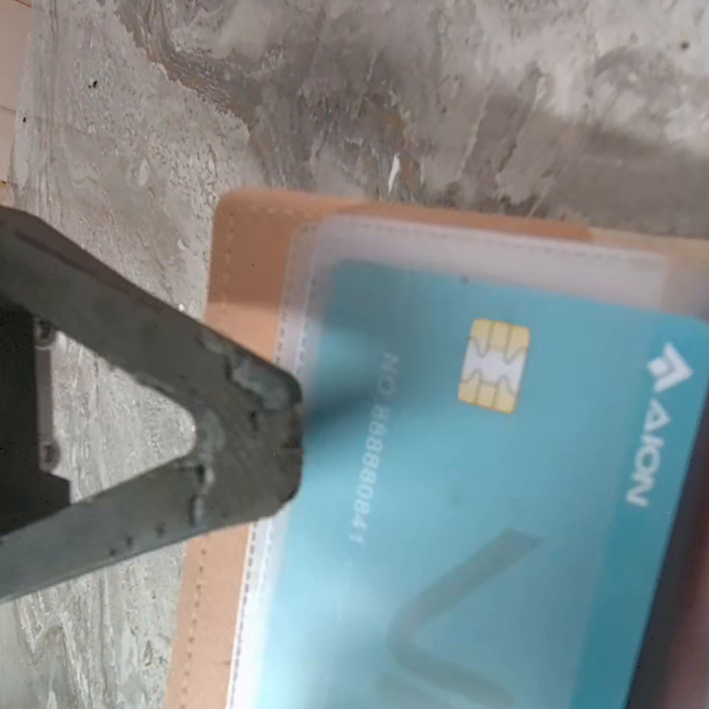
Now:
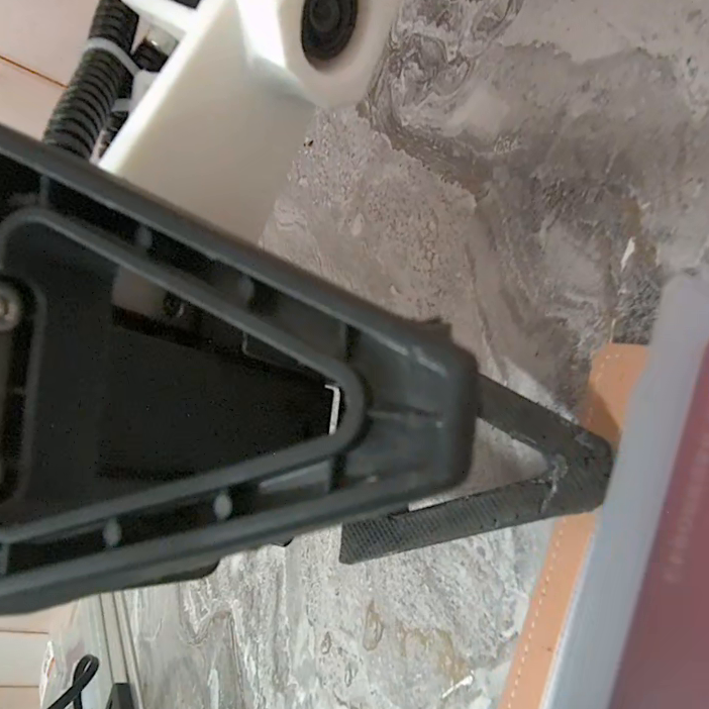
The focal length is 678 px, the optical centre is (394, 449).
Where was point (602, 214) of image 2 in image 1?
[366, 130]
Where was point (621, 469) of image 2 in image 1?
moved
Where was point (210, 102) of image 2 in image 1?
moved
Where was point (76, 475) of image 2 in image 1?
moved
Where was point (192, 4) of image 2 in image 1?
moved
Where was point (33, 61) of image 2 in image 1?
out of view
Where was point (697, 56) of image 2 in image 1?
out of view
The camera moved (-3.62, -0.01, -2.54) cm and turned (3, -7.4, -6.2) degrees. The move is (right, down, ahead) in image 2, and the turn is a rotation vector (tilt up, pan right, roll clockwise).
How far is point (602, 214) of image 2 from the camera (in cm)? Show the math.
In image 1: (366, 130)
Lens distortion: small, but non-square pixels can throw off triangulation
Depth ~ 18.9 cm
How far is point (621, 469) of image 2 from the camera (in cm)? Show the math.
In image 1: it moved, so can't triangulate
Depth ~ 9.0 cm
